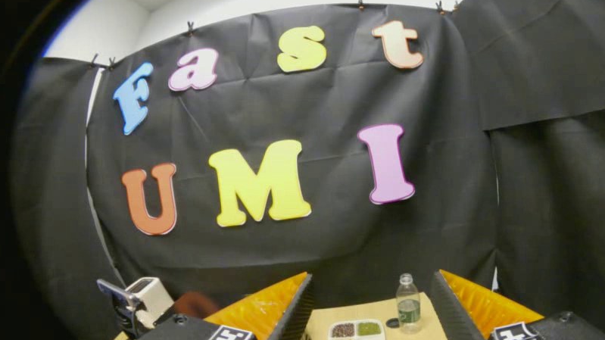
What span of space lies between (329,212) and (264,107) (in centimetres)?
50.4

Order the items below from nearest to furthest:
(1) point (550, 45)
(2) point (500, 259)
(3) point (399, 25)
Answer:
1. (1) point (550, 45)
2. (2) point (500, 259)
3. (3) point (399, 25)

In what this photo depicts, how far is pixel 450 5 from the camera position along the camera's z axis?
0.852 meters

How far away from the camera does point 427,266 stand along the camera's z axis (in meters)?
0.773

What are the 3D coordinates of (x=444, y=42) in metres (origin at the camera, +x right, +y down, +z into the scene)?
(0.593, -0.693, 0.834)

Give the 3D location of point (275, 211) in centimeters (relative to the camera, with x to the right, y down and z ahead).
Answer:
(-10.1, 16.5, 85.9)

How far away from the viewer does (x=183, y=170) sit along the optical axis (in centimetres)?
88.7

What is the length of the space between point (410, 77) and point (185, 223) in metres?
1.104

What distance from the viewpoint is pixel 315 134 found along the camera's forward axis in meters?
0.887

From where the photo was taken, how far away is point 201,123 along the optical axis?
902 millimetres

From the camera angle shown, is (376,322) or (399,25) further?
(399,25)

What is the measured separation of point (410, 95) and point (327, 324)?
3.190ft

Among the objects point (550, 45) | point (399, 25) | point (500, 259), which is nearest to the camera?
point (550, 45)

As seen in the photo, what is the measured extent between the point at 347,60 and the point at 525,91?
27.25 inches

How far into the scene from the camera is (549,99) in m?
0.403

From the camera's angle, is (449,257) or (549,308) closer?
(549,308)

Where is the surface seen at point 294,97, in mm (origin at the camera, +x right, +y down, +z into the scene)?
(-44, -313, 901)

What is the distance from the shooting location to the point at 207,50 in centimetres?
93.3

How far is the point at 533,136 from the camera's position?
20.09 inches

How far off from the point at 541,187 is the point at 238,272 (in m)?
1.124

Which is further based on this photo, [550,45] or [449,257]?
[449,257]

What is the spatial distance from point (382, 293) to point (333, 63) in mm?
1049

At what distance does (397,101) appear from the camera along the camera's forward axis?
0.846 m
